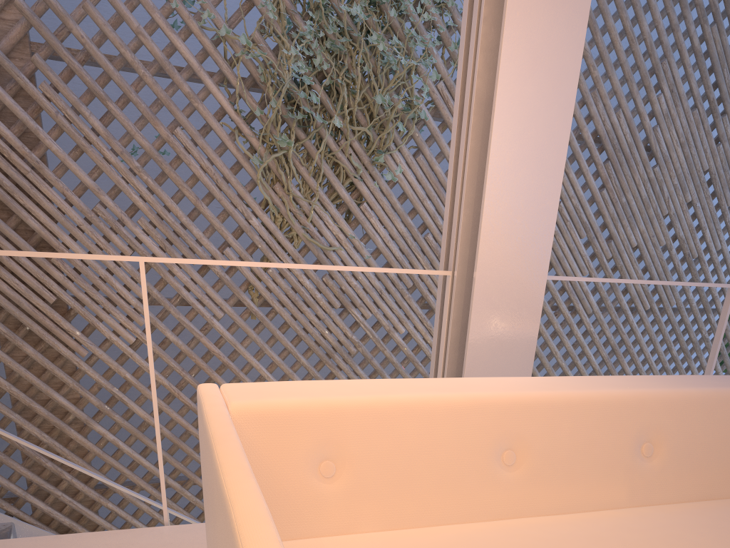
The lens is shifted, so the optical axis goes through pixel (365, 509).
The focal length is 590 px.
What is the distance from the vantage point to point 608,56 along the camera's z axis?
263 centimetres

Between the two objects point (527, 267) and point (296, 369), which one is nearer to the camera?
point (527, 267)

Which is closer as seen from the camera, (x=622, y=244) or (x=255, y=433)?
(x=255, y=433)

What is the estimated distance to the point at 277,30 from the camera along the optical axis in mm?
2045

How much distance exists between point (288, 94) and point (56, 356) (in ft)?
4.43

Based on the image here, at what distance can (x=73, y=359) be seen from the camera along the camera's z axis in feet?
7.31

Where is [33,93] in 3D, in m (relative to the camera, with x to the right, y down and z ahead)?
(-1.07, -1.35, 1.89)

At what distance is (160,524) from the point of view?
4162mm

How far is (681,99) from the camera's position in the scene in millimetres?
2881

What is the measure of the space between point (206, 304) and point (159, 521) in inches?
37.6

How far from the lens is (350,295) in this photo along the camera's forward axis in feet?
8.45

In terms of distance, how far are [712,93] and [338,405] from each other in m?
3.46

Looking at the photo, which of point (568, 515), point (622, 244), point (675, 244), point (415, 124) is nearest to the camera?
point (568, 515)

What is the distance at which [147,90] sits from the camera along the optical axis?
10.4 feet

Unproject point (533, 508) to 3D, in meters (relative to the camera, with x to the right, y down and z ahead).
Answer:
(0.22, 0.00, 0.77)

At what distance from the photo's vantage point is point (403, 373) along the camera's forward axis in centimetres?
282

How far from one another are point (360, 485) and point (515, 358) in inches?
23.6

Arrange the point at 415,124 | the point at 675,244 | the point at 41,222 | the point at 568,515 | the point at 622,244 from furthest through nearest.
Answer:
the point at 675,244 > the point at 622,244 > the point at 415,124 > the point at 41,222 > the point at 568,515

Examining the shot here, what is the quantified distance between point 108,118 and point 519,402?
209 centimetres

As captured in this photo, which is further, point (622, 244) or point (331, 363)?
point (622, 244)

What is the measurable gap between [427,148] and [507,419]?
2.22m

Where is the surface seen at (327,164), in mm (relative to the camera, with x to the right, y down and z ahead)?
(-149, -1376, 2338)

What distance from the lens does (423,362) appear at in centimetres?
292
